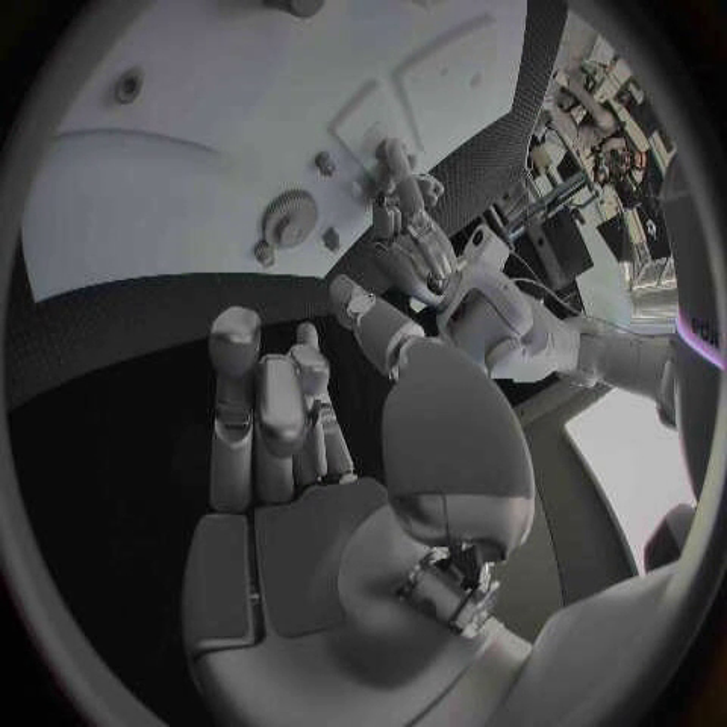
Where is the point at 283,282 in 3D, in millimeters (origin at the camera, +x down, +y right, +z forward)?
(-102, -116, 302)

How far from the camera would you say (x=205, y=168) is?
0.306 feet

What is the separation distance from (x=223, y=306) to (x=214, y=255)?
9.3 centimetres

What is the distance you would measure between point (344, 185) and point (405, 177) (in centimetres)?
7.0

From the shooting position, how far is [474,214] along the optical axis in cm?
48.8

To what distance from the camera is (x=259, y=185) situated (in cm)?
13.7

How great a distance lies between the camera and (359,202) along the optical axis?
234 millimetres

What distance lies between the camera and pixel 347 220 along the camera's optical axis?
10.08 inches

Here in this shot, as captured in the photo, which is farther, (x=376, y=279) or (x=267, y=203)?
(x=376, y=279)

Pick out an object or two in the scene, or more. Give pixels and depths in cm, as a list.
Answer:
- gear (282, 223): 17.2 cm

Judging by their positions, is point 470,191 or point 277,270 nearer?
point 277,270

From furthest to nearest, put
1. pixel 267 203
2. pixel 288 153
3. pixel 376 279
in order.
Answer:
pixel 376 279, pixel 267 203, pixel 288 153

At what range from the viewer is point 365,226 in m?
0.294

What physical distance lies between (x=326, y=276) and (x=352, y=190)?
177 millimetres

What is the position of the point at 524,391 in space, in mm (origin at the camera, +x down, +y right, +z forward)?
(307, 2242, 2190)

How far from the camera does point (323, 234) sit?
0.830 ft

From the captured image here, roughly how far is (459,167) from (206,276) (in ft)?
1.295

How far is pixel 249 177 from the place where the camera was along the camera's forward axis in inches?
4.89
